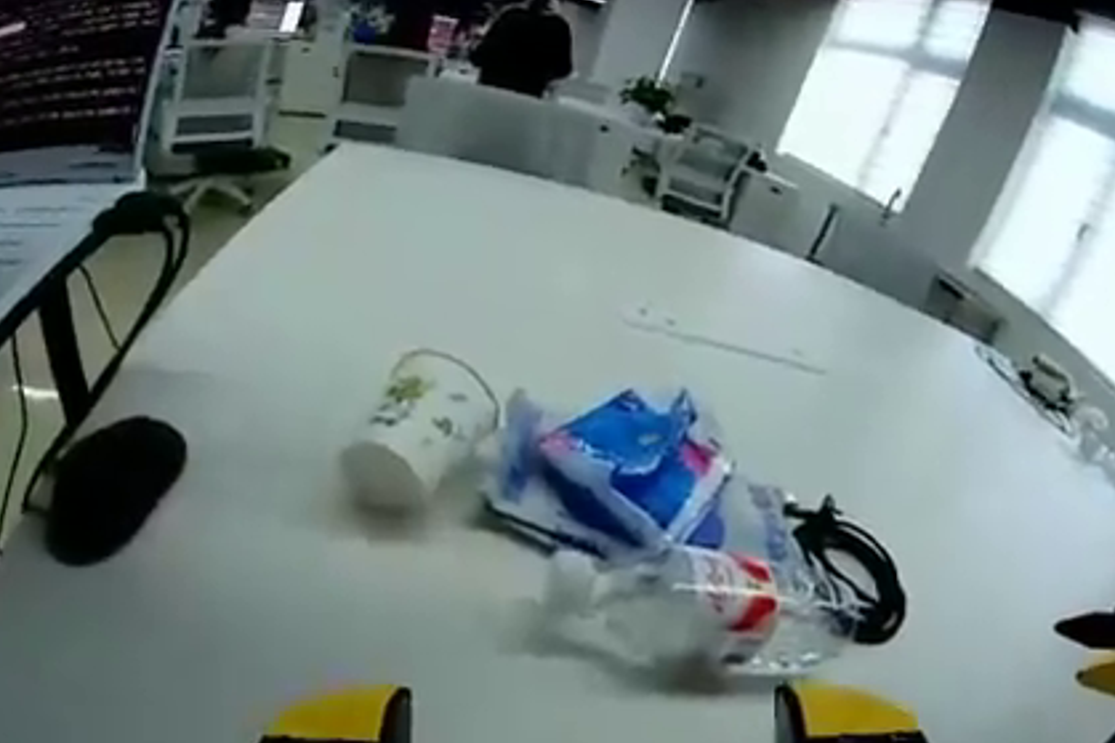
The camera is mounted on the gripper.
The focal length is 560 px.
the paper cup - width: 5 cm
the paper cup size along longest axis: 10 cm
